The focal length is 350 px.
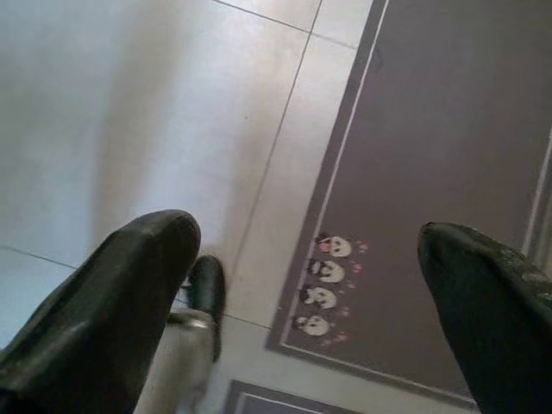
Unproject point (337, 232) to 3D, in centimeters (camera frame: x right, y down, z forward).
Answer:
(11.7, 5.7, 67.1)

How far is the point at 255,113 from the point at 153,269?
0.641 metres

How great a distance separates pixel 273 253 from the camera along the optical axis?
2.168 ft

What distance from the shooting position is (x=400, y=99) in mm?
712

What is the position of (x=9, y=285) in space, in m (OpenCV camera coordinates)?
(-0.481, 0.148, 0.626)

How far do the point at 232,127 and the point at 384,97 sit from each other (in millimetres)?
313

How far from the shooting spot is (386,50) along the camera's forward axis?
0.721m

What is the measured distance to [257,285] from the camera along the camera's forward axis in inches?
25.80

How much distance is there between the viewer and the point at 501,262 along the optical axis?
0.069 meters

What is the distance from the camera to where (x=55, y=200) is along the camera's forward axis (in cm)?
64.6

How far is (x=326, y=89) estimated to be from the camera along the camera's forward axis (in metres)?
0.703

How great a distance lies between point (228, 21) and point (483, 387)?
76.1cm

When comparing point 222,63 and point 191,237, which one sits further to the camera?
point 222,63

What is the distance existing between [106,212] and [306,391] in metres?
0.496

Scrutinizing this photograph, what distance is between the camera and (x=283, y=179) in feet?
2.209

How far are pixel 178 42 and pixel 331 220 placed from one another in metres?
0.462

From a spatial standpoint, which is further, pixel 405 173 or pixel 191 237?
pixel 405 173

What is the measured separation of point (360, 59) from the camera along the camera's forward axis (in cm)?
71.5

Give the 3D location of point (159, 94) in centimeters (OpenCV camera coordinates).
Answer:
(-22.6, -20.9, 67.5)

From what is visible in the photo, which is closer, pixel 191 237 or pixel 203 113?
pixel 191 237

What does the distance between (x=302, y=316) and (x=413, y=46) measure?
594 millimetres
